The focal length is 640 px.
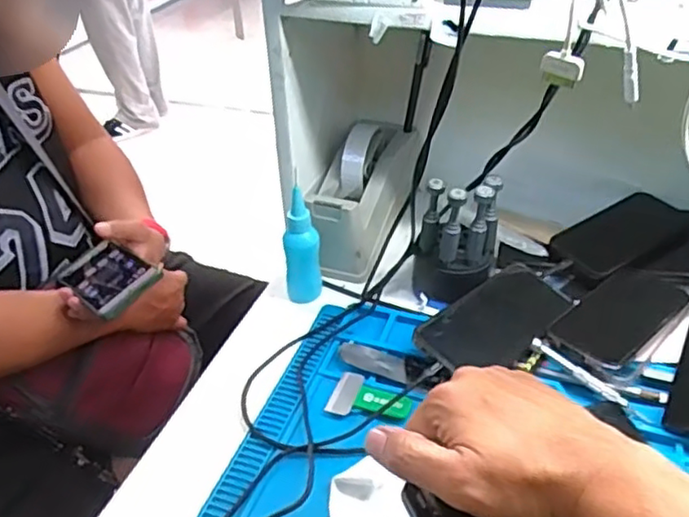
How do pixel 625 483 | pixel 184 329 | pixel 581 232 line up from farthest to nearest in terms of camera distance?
pixel 184 329, pixel 581 232, pixel 625 483

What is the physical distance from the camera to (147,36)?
2623 mm

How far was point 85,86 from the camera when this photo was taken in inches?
98.77

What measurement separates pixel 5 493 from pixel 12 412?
90mm

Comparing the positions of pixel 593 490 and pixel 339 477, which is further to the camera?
pixel 339 477

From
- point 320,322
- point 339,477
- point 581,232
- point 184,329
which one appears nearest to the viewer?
point 339,477

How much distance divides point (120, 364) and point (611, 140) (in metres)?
0.652

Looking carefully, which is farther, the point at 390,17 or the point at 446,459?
the point at 390,17

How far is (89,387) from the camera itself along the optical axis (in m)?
0.804

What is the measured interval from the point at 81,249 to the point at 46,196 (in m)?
0.076

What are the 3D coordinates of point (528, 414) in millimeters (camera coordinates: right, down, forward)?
(100, 85, 345)

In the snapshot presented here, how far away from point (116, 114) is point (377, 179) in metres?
2.156

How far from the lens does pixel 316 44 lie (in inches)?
25.03

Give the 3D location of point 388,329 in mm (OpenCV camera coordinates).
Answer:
(41, 67, 600)

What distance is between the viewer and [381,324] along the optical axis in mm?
603

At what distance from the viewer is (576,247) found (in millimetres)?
669

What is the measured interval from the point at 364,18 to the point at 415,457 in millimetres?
369

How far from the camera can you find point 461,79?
69.6cm

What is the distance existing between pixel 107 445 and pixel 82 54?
82.12 inches

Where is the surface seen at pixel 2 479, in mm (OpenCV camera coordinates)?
(-382, 248, 746)

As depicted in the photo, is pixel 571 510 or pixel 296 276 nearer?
pixel 571 510

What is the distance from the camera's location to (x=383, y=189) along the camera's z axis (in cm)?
67.9

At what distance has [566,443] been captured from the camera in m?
0.328
